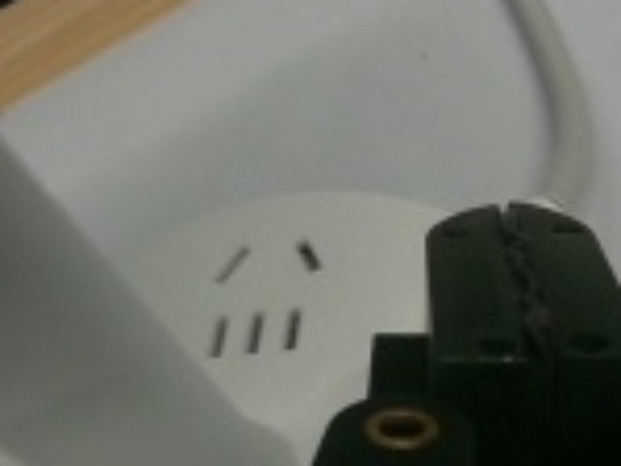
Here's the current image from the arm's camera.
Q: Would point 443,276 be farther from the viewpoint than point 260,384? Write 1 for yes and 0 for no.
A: 0
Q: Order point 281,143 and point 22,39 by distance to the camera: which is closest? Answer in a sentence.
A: Between point 281,143 and point 22,39, the one more in the foreground is point 281,143.
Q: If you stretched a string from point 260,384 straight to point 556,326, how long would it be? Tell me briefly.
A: Straight-line distance, point 260,384 to point 556,326: 6.7 cm.
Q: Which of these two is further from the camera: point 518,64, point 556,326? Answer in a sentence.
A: Comparing point 556,326 and point 518,64, the more distant object is point 518,64.
